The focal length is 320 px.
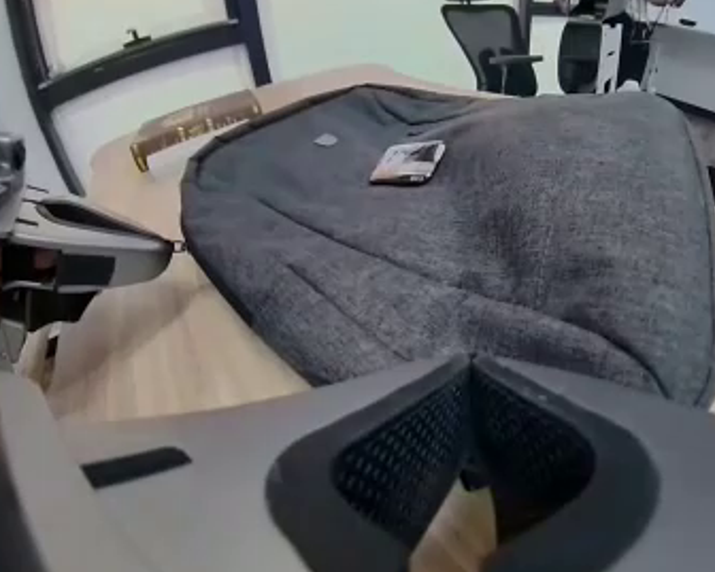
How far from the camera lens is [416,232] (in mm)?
182

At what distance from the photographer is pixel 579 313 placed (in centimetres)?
8.5

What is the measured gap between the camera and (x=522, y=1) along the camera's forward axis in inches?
50.50

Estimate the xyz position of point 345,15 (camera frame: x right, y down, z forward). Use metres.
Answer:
(-0.145, -1.179, 1.171)

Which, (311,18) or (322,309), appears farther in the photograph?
(311,18)

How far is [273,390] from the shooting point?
0.199 metres

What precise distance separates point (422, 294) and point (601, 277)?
0.074 meters

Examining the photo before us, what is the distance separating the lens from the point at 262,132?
34.0 centimetres

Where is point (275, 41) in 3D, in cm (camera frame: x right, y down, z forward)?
(-42.1, -97.7, 116.1)

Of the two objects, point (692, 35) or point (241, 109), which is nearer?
point (241, 109)

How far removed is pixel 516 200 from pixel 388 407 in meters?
0.108

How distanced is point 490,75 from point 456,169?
1.455 meters

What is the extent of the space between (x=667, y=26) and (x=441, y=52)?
2257 mm

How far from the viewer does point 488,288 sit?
0.411 feet

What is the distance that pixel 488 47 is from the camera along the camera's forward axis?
118.7cm

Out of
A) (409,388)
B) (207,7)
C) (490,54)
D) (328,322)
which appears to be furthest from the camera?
(490,54)

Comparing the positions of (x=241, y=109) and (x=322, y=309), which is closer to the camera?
(x=322, y=309)

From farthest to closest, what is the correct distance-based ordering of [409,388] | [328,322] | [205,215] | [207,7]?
[207,7], [205,215], [328,322], [409,388]

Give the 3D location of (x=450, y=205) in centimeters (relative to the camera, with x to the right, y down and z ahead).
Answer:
(5.5, -4.9, 18.8)

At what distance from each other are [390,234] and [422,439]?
0.414 feet

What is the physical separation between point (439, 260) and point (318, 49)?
1507mm

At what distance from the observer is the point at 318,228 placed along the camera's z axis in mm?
221

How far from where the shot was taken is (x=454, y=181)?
0.662ft
